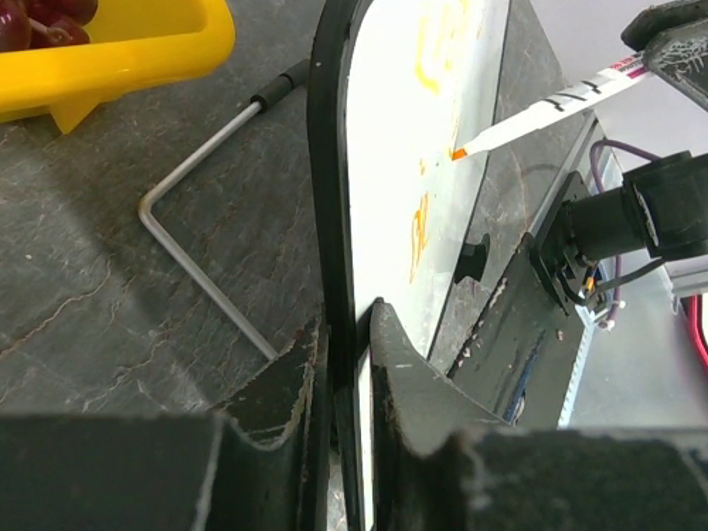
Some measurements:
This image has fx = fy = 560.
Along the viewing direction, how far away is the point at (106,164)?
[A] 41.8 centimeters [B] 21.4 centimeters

B

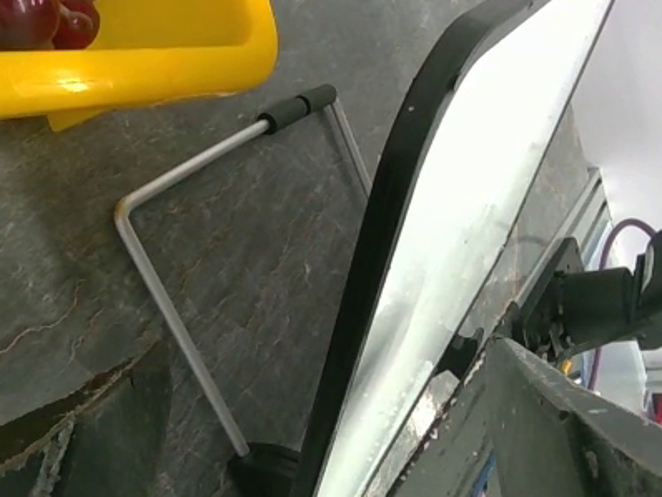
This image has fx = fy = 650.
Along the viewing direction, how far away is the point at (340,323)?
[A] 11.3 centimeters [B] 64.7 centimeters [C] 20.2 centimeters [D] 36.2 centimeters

A

